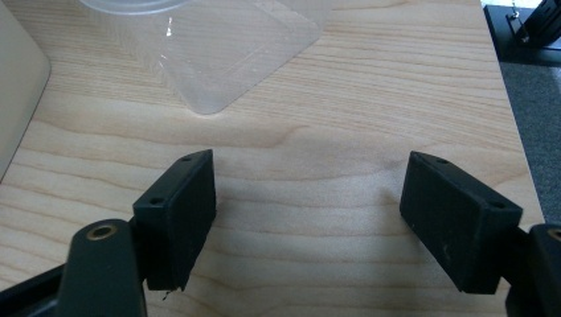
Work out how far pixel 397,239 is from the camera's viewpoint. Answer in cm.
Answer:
10.0 centimeters
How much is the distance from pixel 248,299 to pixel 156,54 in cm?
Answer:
12.4 centimeters
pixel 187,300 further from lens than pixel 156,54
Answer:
no
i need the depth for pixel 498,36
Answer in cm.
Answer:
102.1 centimeters
